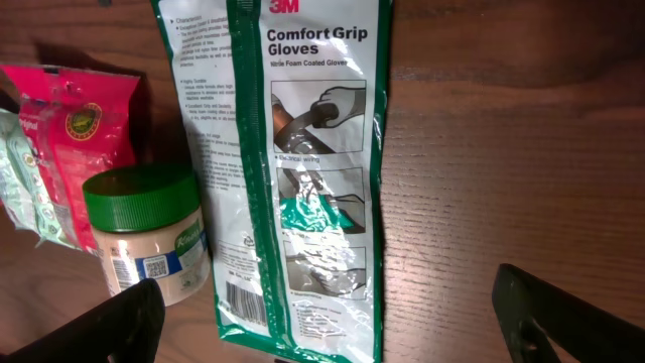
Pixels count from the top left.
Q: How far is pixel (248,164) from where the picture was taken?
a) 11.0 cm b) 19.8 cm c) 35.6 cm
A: b)
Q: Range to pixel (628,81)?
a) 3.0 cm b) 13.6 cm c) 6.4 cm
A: b)
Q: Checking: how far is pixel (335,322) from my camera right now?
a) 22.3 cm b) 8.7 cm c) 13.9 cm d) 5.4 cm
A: a)
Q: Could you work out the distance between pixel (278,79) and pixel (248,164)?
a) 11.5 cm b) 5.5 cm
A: b)
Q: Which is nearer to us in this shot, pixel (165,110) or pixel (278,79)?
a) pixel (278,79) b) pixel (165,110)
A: a)
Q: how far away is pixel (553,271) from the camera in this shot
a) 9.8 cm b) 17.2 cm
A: b)
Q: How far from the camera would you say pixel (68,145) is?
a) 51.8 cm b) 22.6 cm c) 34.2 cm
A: b)
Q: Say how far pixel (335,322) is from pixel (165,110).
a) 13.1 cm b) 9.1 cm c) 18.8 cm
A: c)
